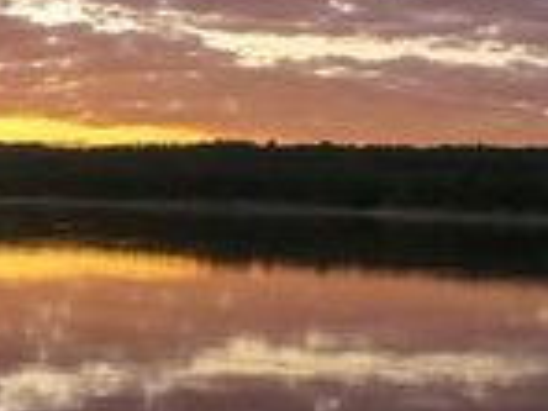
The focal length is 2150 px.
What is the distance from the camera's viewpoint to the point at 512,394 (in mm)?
44664

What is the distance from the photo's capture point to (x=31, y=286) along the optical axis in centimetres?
8073

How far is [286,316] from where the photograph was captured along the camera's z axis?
2660 inches

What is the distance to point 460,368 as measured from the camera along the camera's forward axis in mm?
50671

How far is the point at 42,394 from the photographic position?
141 feet

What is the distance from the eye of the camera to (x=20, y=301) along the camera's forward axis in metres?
71.8

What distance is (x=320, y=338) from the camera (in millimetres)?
58844

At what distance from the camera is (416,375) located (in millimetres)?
48672

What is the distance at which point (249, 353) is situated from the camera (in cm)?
5367

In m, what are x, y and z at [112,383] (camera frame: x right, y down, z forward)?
(-3.30, 3.73, 45.47)
